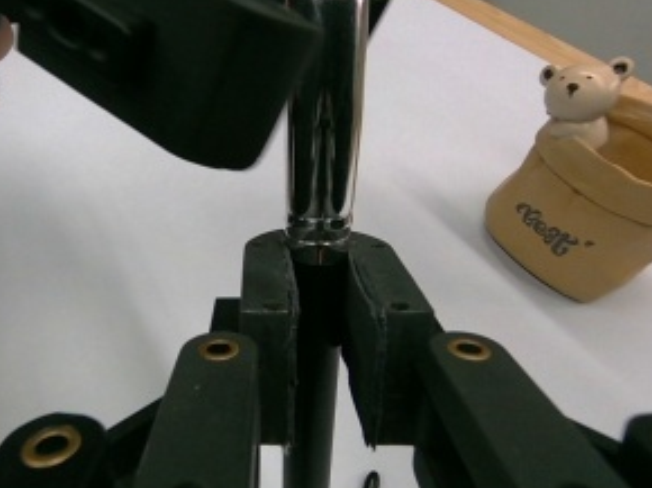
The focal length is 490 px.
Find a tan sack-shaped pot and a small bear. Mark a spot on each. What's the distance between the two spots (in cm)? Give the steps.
Tan sack-shaped pot: at (594, 208), depth ≈ 21.5 cm
Small bear: at (581, 93), depth ≈ 20.4 cm
Gap across the image ≈ 4.9 cm
Depth gap = 21.5 - 20.4 = 1.1 cm
Total distance = √(gap across the image² + depth gap²) = √(4.9² + 1.1²) = 5.0 cm
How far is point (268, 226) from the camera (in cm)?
27.6
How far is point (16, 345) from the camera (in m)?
0.22
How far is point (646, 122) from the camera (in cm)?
24.0
